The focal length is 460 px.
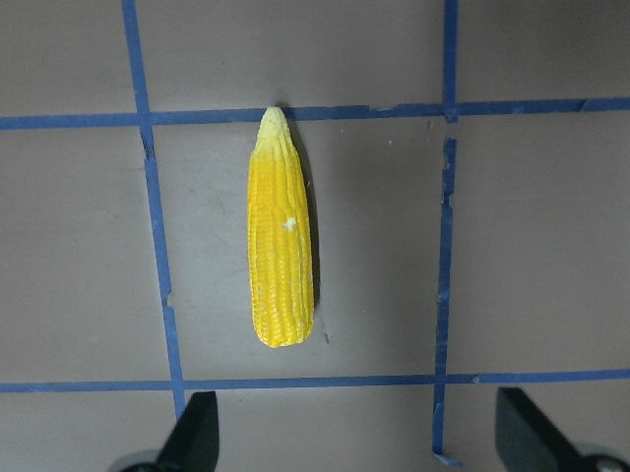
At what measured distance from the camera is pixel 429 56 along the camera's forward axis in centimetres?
33.5

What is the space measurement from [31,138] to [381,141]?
0.271 m

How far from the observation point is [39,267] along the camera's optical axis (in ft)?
1.253

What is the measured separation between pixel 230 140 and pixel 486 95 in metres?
0.197

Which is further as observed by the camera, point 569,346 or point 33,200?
point 569,346

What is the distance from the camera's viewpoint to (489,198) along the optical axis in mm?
365

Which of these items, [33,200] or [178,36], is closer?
[178,36]

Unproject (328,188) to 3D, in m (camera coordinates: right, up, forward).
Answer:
(0.007, 0.038, 0.364)

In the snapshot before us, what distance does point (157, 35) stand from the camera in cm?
33.1

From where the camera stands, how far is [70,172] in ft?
1.178

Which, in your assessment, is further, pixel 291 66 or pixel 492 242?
pixel 492 242

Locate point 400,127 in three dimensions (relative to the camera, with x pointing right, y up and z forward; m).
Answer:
(0.062, 0.083, 0.350)

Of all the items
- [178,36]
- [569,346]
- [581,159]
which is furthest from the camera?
[569,346]

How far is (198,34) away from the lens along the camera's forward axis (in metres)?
0.330

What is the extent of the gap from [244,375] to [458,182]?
251mm

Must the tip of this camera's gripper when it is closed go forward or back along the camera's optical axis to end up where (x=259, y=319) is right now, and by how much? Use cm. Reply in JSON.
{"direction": "forward", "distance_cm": 19.8}

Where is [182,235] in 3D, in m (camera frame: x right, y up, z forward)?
(-0.113, 0.000, 0.375)

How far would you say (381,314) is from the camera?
1.299 feet

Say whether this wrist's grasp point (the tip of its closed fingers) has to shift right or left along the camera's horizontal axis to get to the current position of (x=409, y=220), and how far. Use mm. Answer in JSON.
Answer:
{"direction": "right", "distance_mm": 62}

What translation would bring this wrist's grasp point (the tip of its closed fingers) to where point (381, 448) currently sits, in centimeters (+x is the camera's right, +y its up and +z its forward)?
(4.8, -14.7, 27.6)

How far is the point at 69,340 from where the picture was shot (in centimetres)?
40.2

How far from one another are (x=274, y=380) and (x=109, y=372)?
0.149 m

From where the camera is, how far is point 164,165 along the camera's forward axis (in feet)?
1.175

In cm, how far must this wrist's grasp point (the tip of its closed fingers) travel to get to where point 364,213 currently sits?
22.5

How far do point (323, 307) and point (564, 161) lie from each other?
227mm

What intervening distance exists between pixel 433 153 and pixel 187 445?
294 millimetres

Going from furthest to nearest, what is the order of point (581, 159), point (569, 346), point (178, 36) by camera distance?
point (569, 346), point (581, 159), point (178, 36)
